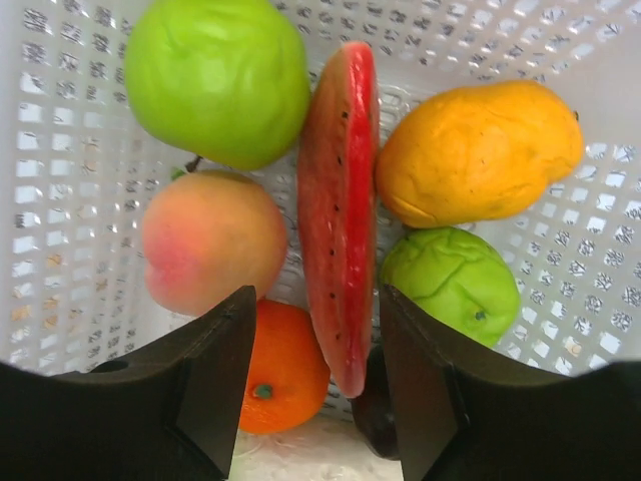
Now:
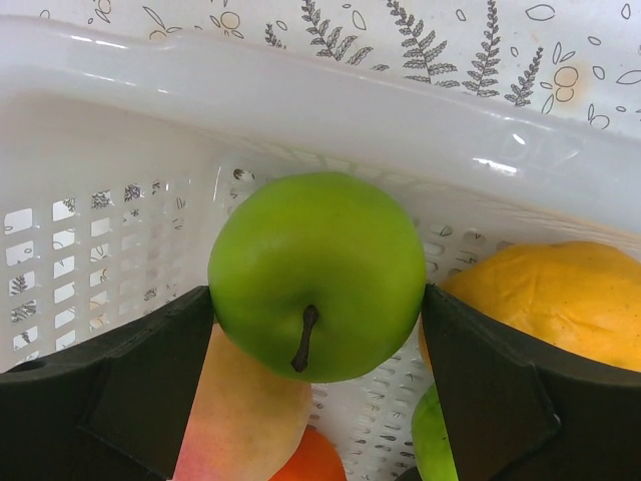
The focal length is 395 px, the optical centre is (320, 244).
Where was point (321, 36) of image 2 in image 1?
out of view
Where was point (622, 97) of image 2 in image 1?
out of view
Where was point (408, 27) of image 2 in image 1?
out of view
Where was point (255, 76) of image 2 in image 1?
out of view
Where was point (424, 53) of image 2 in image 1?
out of view
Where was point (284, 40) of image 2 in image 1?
out of view
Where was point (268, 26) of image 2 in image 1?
out of view
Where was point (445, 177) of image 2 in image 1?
out of view
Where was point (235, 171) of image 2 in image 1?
hidden
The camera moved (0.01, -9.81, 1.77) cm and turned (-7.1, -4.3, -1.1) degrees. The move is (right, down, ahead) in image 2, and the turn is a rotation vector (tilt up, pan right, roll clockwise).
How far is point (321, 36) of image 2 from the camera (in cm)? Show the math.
In image 1: out of view, so can't triangulate
Depth ≈ 16.2 cm
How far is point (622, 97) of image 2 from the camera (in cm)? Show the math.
In image 1: out of view, so can't triangulate
Depth ≈ 15.7 cm
